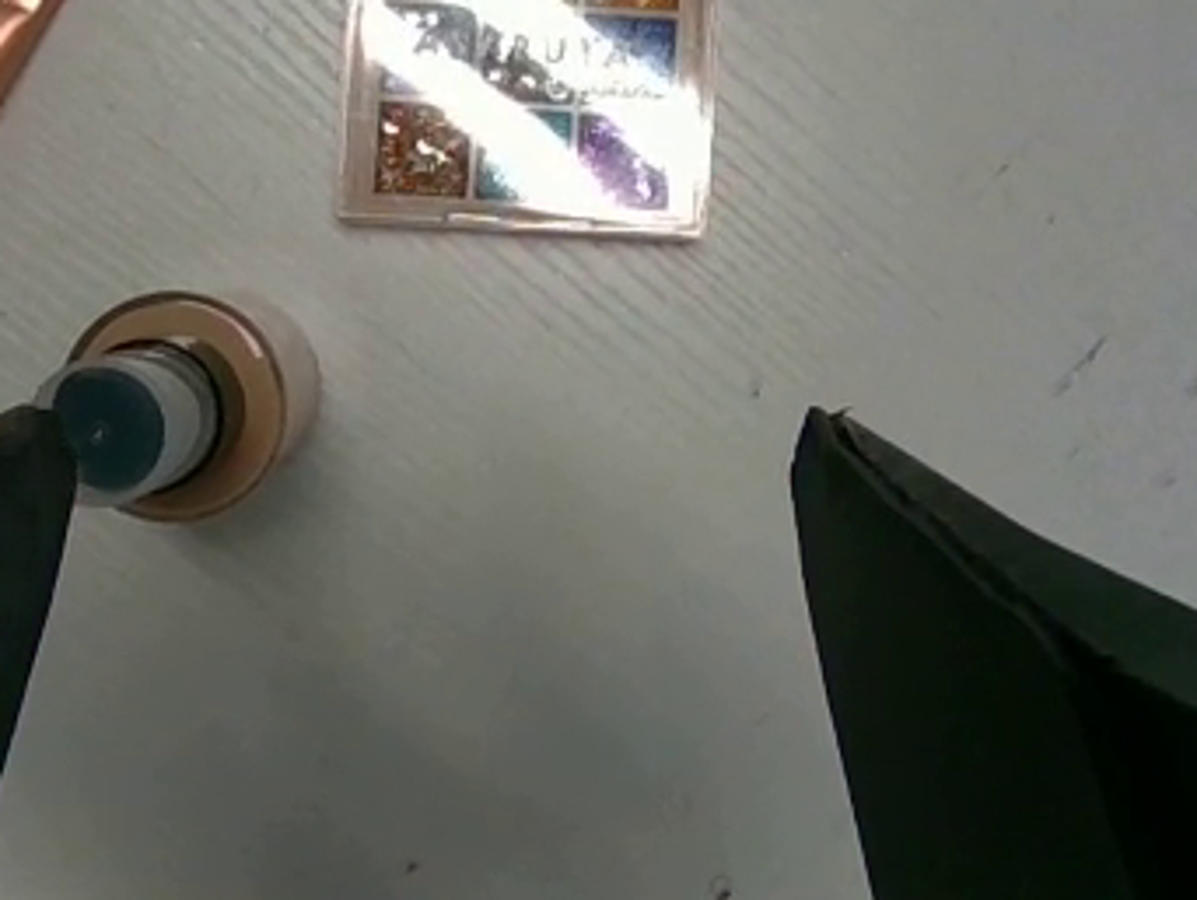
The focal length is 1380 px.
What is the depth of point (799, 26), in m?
0.270
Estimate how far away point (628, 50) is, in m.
0.268
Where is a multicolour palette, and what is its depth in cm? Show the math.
Location: (530, 29)
Opposite edges: (351, 36), (708, 51)
Size in pixels = √((708 - 351)² + (51 - 36)²) = 357 px
True size ≈ 7.0 cm
Depth = focal length × true size / size in pixels = 1380 × 7.0 / 357 = 27.1 cm
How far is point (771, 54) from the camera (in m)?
0.270
